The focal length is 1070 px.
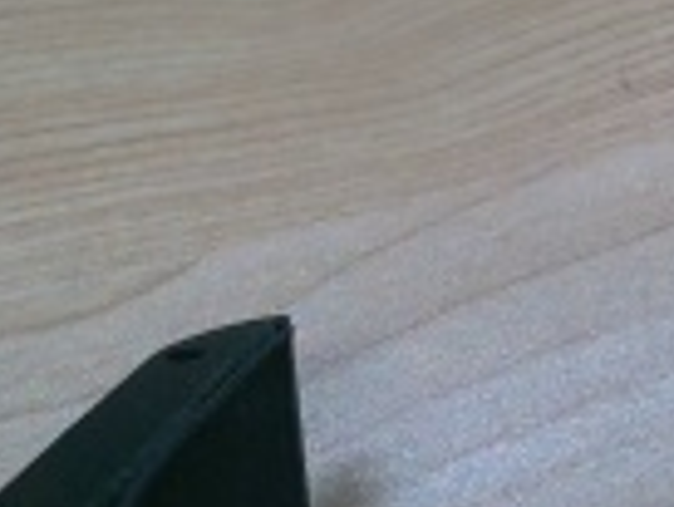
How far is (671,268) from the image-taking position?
11.3 centimetres

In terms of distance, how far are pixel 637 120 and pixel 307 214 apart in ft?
0.131

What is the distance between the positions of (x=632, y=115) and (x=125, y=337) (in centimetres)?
6.3

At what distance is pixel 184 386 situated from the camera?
81mm

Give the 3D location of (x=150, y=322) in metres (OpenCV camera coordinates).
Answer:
(-0.019, 0.008, 0.123)

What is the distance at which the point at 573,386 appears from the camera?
0.108 metres

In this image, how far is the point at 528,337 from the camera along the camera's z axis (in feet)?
0.369

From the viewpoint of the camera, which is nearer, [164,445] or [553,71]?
[164,445]

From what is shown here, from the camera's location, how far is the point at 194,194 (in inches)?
5.17

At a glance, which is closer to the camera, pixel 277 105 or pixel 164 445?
pixel 164 445

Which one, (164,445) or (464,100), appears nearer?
(164,445)

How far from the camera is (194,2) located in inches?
5.82

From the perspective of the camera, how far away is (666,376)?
0.107 meters

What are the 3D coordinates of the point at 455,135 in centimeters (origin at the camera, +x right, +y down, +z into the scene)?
(1.4, -1.4, 12.8)

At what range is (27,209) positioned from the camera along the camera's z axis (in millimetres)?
135

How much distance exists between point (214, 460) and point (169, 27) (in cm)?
8.2

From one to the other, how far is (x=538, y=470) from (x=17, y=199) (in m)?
0.069

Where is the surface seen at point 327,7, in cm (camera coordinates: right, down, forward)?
(0.0, -3.1, 14.3)

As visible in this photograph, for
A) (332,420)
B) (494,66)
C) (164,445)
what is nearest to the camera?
(164,445)

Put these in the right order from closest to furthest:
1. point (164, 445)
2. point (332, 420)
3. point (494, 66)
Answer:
point (164, 445), point (332, 420), point (494, 66)

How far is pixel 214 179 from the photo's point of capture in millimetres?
132

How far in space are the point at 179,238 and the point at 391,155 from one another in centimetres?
2.6
